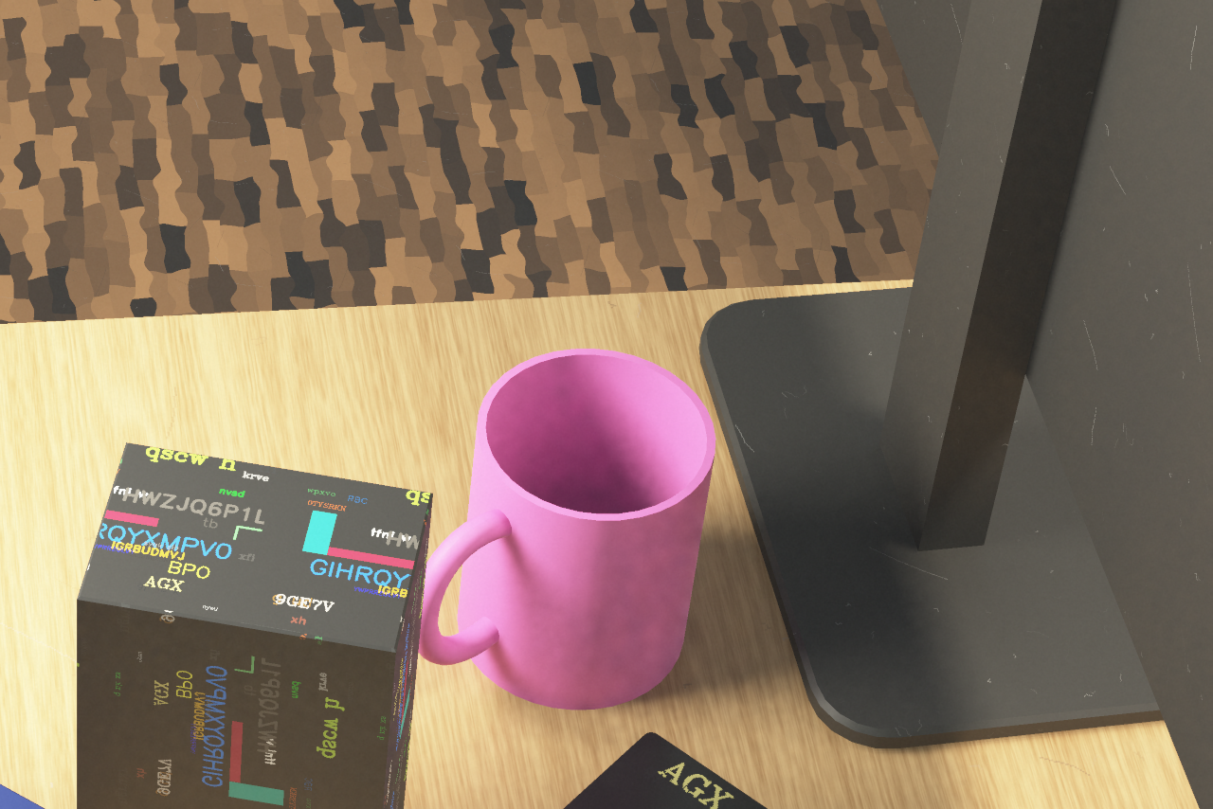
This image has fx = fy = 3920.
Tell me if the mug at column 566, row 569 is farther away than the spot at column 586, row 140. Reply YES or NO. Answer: NO
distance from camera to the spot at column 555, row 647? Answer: 1.34 m
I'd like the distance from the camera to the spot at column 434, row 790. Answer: 1.33 m
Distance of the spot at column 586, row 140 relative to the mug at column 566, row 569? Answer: 1.65 m
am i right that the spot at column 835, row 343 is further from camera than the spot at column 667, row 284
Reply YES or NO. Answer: NO
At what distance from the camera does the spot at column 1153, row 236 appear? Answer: 1.23 m
